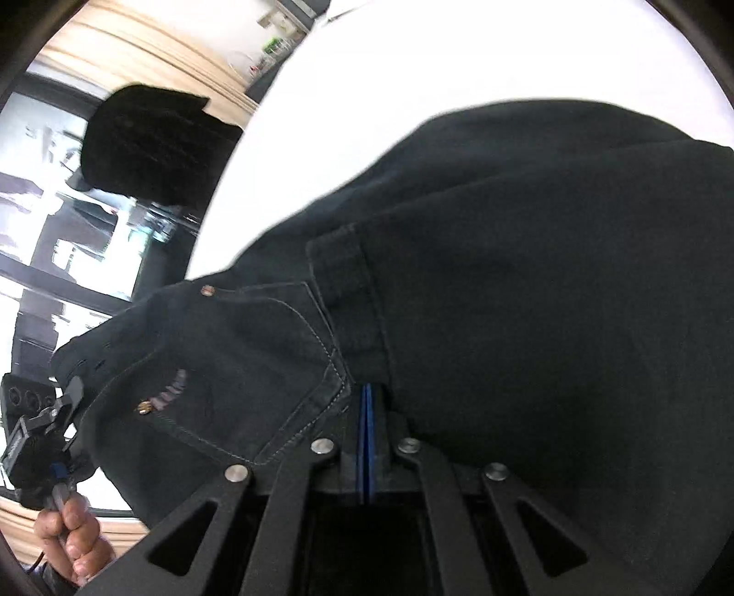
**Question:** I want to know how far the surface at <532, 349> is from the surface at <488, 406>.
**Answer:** about 2.6 centimeters

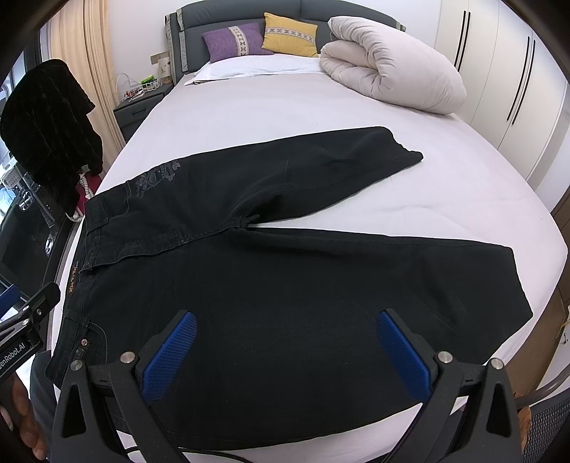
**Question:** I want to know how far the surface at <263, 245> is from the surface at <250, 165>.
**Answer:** about 18.4 centimeters

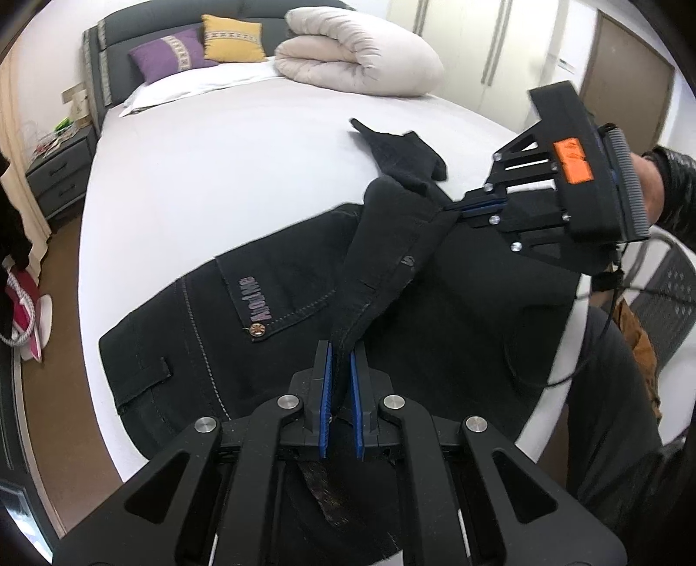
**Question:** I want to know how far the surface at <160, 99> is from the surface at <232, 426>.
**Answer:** about 144.5 centimeters

